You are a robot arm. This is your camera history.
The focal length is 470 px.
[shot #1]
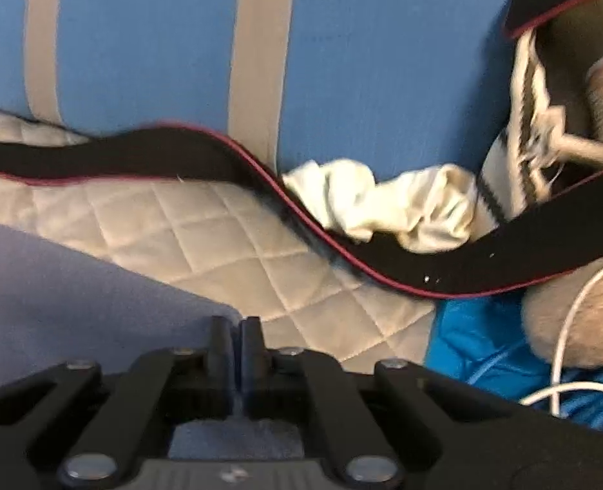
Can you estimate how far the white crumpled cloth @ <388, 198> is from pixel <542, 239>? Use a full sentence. The straight-line distance between pixel <542, 239> and the white crumpled cloth @ <388, 198> is 0.113 m.
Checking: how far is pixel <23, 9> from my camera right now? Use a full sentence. The image puts pixel <23, 9> at a depth of 0.371 m.
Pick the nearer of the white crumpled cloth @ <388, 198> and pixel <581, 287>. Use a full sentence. Of the white crumpled cloth @ <388, 198> and pixel <581, 287>, the lower depth value goes to pixel <581, 287>.
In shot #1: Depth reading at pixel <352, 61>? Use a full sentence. Pixel <352, 61> is at a depth of 0.330 m.
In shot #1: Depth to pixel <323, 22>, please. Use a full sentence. In camera coordinates, pixel <323, 22> has a depth of 0.323 m.
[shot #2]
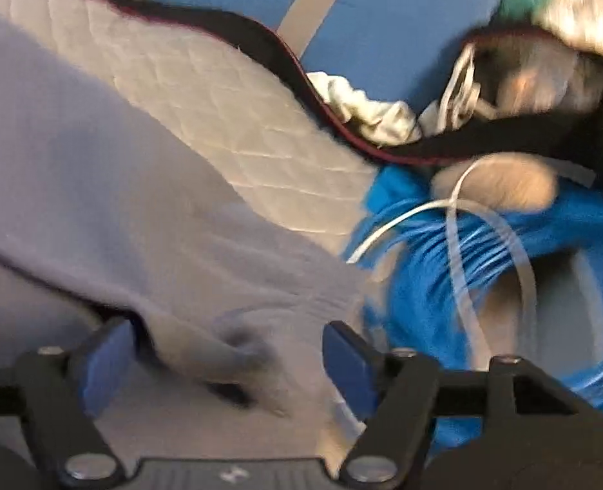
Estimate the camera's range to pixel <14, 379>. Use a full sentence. Pixel <14, 379> appears at a camera distance of 0.076 m.
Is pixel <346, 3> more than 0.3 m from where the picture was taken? yes
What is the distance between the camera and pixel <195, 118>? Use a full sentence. In this image, the depth of pixel <195, 118> is roughly 0.396 m.
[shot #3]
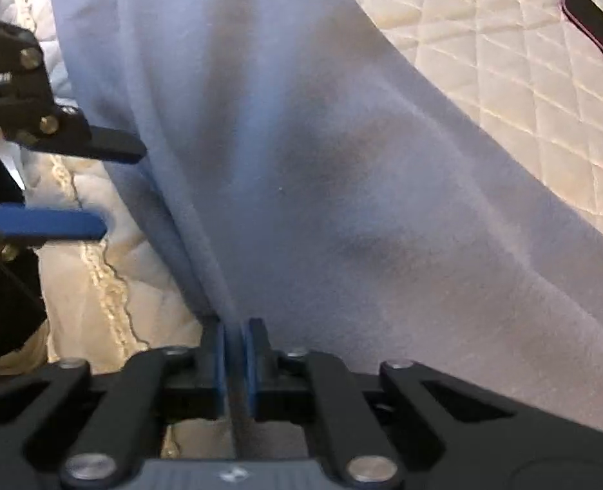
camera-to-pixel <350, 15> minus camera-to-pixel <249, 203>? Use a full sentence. From the camera, pixel <350, 15> is more distant than pixel <249, 203> by 0.039 m.
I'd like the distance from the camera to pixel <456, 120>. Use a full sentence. The scene depth at pixel <456, 120> is 0.246 m.
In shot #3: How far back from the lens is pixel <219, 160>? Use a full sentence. In camera coordinates, pixel <219, 160> has a depth of 0.222 m.
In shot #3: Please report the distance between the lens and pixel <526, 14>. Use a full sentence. Pixel <526, 14> has a depth from the camera of 0.360 m.
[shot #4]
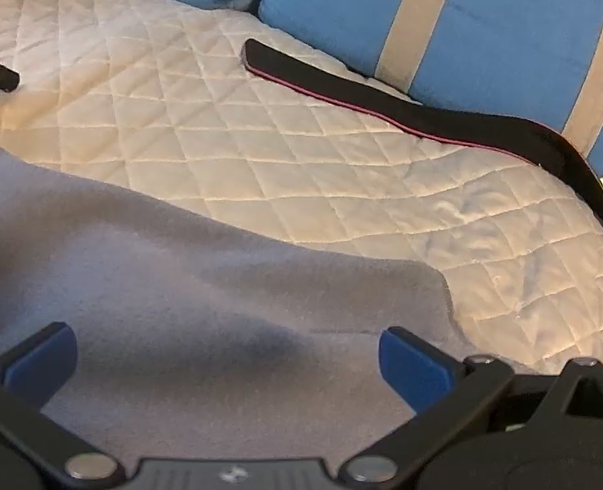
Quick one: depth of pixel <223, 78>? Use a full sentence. Pixel <223, 78> is at a depth of 0.442 m.
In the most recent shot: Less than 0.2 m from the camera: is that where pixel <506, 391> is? yes
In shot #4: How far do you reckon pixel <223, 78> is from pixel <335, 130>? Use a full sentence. Between pixel <223, 78> and pixel <335, 130>, the distance is 0.120 m.
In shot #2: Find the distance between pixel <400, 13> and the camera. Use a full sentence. From the lens, pixel <400, 13> is about 0.528 m away.
